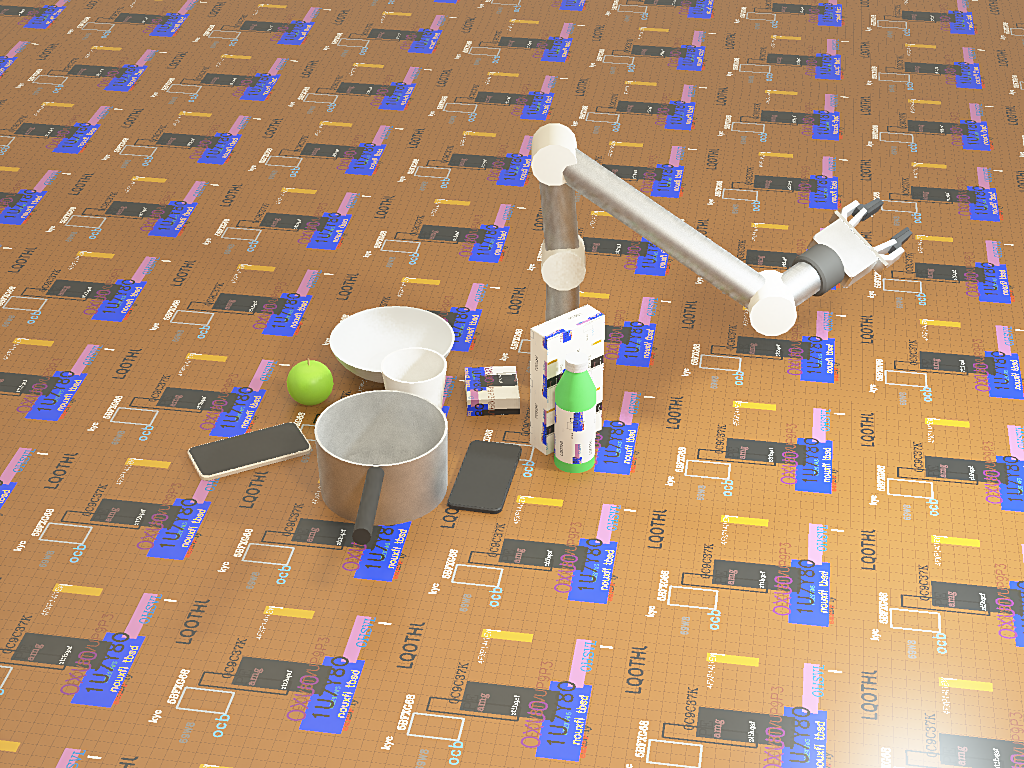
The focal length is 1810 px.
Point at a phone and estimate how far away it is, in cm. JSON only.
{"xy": [249, 451], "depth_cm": 242.1}
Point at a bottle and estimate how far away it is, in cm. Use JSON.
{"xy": [575, 416], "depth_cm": 234.4}
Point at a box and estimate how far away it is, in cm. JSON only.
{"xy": [551, 367], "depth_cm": 235.5}
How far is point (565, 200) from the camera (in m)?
2.40
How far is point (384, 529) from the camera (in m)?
2.29
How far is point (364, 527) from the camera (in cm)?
209.7
